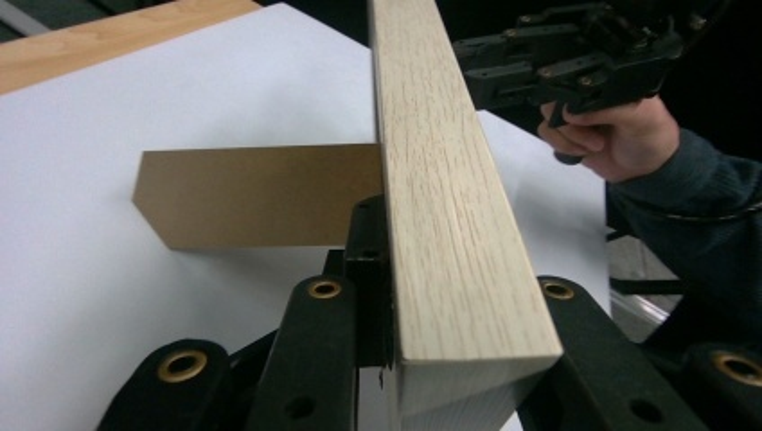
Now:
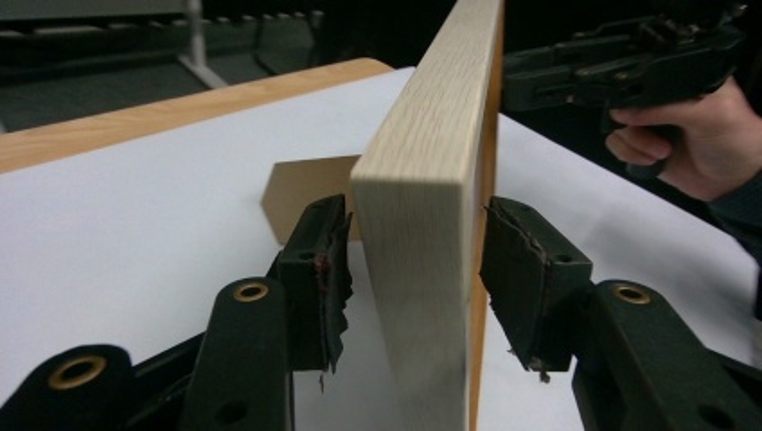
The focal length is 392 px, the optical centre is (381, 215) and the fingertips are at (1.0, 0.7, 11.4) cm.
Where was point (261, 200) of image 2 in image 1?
[133, 197]
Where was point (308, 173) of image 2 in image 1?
[191, 165]
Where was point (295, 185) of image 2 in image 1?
[178, 180]
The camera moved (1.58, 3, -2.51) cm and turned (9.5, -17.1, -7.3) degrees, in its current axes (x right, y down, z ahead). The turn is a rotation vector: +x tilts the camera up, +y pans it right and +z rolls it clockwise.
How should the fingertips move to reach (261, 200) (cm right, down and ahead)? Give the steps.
In image 1: (133, 197)
Lens distortion: small
Corrected for the turn = (133, 197) rotated by (-9.5, 17.1, 7.3) degrees = (274, 240)
Shift in y = 240 - 200 = 40 px
Pixels from centre = 240 - 215 = 25 px
Depth = (focal length * move down - pixels from centre * move ahead) / shift = (392 * 3 - 25 * (-2.51)) / 40 = (1176 - (-62.75)) / 40 = 1238.75 / 40 = 31.0 cm
Right of the camera = (x - centre x) * depth / focal length = (261 - 381) * 31.0 / 392 = -9.5 cm
Down from the camera = (y - centre y) * depth / focal length = (200 - 215) * 31.0 / 392 = -1.2 cm
From the fingertips = (right, down, depth) - fingertips = (-9.5, -1.2, 31.0) - (1.0, 0.7, 11.4) = (-10.5, -1.9, 19.6) cm
Between the fingers? no
